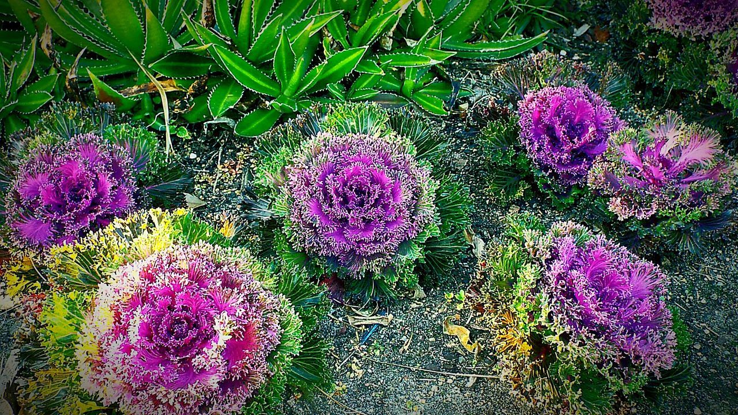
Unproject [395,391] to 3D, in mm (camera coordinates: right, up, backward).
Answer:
(66, -461, -1407)

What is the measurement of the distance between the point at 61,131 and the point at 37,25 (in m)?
0.50

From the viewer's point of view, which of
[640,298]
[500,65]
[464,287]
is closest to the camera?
[640,298]

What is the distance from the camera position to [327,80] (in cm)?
178

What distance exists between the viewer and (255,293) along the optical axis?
1.18 meters

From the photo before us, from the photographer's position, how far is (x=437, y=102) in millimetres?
1878

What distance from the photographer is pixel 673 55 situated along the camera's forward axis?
1911mm

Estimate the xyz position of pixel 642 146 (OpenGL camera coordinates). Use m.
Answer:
(0.78, 0.17, -1.61)

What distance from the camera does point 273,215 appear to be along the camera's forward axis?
1.46m

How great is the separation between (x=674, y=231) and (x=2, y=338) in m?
1.83

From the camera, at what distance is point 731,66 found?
175cm

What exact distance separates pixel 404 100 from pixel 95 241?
3.44 ft

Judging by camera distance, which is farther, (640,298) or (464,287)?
(464,287)

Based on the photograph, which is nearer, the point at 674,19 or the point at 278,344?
the point at 278,344

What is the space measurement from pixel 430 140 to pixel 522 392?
699 millimetres

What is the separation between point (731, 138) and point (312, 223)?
4.67 ft

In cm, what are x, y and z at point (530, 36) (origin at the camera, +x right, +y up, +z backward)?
(64, 67, -222)

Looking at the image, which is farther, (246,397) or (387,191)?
(387,191)

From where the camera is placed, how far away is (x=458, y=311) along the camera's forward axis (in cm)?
156

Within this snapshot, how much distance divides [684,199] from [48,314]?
1568 mm

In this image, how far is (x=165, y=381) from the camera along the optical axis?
108cm

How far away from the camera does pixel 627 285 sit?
1.30 metres

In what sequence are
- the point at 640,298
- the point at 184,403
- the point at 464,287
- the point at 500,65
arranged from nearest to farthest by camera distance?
the point at 184,403, the point at 640,298, the point at 464,287, the point at 500,65
